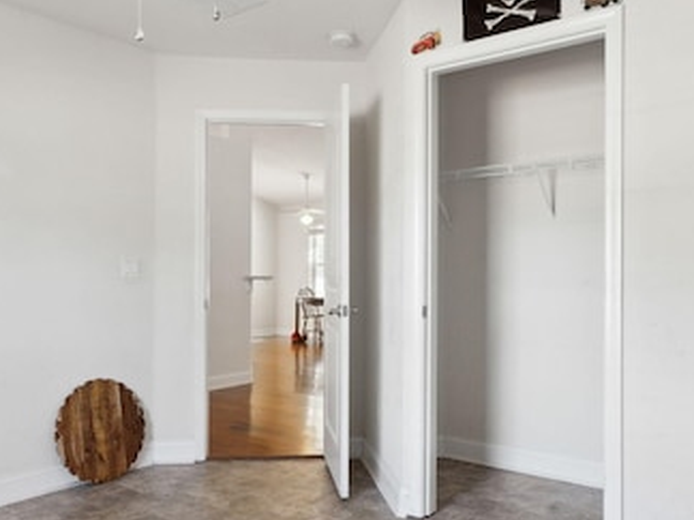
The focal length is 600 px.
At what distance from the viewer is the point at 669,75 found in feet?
7.87

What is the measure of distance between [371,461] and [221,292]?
2.81m

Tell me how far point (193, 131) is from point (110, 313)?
123cm

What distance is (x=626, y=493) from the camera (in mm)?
2420

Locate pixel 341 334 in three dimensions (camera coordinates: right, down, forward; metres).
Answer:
(-0.04, 0.40, 3.18)

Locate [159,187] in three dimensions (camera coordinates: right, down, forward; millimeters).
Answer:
(-1181, -451, 3707)

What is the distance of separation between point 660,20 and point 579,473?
93.7 inches

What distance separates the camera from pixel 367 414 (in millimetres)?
3882

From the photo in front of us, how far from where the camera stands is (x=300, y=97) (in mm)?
3868

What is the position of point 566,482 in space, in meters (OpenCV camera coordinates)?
(1.23, 1.27, 3.51)

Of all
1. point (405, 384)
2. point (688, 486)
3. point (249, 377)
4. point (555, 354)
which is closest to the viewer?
point (688, 486)

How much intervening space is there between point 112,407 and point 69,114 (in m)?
1.67

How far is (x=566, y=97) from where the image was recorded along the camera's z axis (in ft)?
11.8

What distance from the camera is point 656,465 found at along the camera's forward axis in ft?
7.79

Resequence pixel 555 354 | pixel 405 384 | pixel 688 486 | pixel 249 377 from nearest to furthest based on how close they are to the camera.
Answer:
pixel 688 486
pixel 405 384
pixel 555 354
pixel 249 377

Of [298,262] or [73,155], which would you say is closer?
[73,155]

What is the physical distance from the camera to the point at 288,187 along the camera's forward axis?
32.5ft

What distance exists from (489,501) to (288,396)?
8.92 feet

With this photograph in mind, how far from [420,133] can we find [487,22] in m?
0.55

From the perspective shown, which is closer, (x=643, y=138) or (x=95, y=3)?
(x=643, y=138)

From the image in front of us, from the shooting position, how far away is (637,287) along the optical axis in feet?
8.00

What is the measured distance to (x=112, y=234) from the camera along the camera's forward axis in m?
3.47

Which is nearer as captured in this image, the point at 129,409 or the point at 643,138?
the point at 643,138
